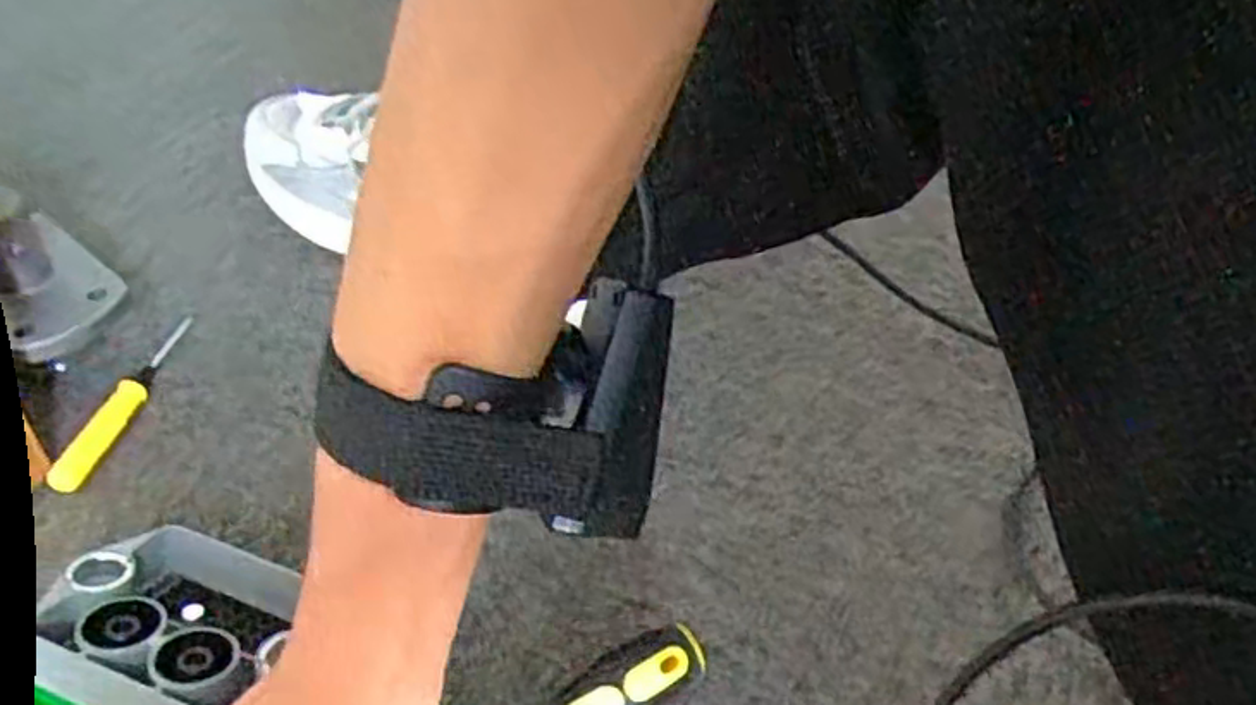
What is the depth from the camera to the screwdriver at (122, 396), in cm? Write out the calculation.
Edge pixels: (193, 317), (54, 491)
True size across the view ≈ 12.2 cm
Size in pixels = √((193 − 54)² + (491 − 317)²) = 223 px
Focal length ≈ 1020 px
Distance = focal length × true size / size in pixels = 1020 × 12.2 / 223 = 55.8 cm
